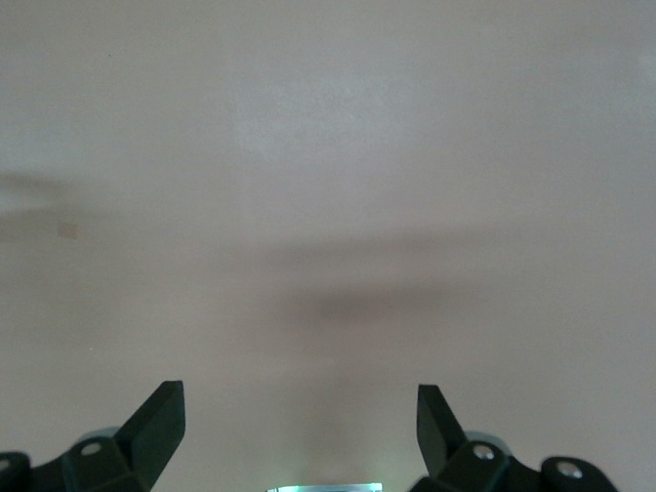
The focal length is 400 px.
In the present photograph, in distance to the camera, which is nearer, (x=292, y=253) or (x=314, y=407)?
(x=292, y=253)

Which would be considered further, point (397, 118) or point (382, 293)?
point (382, 293)

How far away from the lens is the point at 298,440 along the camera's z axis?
654 millimetres

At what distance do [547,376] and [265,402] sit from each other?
1.473ft

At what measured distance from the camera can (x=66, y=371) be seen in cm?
64.3

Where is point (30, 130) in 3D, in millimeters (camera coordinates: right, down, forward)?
(-434, -169, 567)

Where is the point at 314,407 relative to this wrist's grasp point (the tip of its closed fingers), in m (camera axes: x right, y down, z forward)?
(-0.016, 0.199, 0.477)

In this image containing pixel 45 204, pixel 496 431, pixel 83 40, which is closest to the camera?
pixel 83 40

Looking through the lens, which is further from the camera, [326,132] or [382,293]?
[382,293]

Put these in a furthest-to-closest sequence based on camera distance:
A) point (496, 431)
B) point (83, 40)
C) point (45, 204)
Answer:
point (496, 431) > point (45, 204) > point (83, 40)

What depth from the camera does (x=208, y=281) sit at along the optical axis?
604mm

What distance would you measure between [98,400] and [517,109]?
78.6cm

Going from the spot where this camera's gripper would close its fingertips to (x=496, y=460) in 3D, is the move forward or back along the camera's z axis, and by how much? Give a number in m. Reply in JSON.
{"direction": "back", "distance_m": 0.063}

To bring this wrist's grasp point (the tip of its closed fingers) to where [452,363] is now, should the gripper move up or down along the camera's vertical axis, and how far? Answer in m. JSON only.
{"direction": "down", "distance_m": 0.121}

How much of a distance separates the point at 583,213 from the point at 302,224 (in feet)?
1.33

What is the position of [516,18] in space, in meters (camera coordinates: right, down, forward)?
(0.244, -0.302, 0.518)

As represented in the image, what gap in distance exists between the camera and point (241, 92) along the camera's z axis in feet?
1.80

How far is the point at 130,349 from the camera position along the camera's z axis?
2.070ft

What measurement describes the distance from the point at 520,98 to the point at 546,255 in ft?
0.74

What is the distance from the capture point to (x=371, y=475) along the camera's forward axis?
26.10 inches

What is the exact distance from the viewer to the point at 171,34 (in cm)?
53.5

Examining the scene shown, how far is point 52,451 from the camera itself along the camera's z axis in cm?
67.2

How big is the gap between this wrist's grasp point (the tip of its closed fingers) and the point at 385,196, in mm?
436

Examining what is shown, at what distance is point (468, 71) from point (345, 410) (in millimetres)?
539

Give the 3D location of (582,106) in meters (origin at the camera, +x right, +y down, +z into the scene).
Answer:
(0.344, -0.193, 0.536)

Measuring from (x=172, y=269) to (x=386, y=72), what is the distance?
0.42m

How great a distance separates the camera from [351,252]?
1.928 feet
